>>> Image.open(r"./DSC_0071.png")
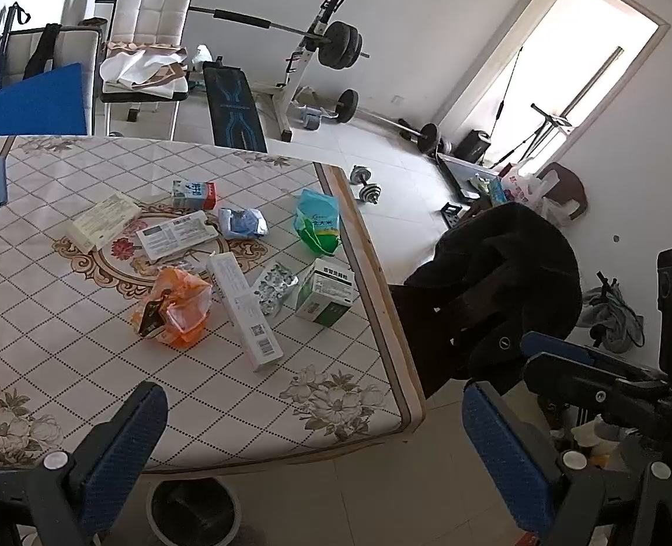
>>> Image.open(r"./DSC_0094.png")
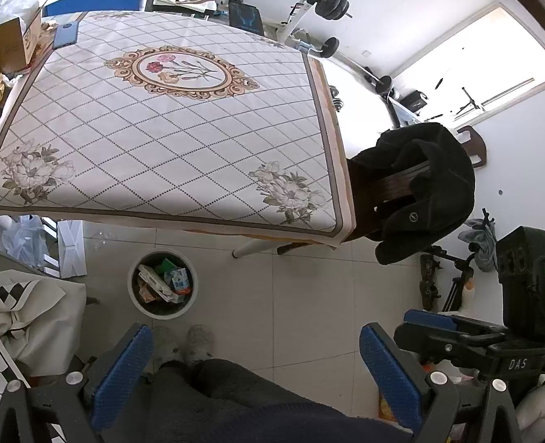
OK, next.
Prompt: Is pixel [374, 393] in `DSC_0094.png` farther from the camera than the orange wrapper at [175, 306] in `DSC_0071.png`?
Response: yes

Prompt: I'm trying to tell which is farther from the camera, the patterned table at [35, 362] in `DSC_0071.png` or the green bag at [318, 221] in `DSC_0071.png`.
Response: green bag

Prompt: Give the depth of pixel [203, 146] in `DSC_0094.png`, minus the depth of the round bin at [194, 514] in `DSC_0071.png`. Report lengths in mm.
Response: -268

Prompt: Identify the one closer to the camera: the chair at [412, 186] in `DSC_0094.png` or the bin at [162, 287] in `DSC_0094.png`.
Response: bin

